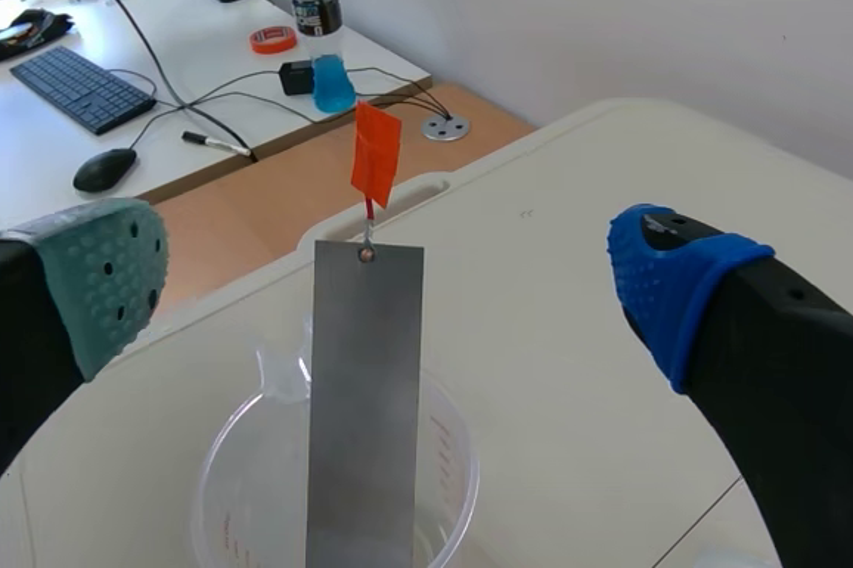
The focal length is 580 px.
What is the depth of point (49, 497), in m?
0.275
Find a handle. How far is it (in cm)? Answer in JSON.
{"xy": [374, 152], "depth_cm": 19.6}
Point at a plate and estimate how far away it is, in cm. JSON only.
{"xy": [366, 406], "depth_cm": 21.4}
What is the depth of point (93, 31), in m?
1.304
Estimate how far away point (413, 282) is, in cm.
20.9
